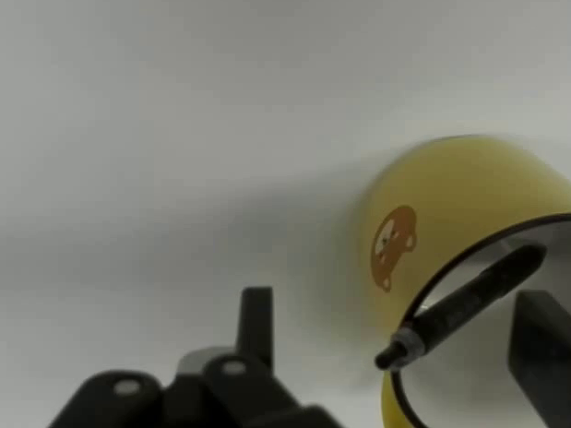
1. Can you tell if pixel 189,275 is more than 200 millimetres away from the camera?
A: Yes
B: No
A
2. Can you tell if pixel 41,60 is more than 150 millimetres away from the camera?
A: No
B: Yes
B
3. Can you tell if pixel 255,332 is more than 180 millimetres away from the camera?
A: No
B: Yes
A
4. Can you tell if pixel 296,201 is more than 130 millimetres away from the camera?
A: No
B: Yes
B
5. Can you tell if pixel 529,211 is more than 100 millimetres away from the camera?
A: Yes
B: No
A
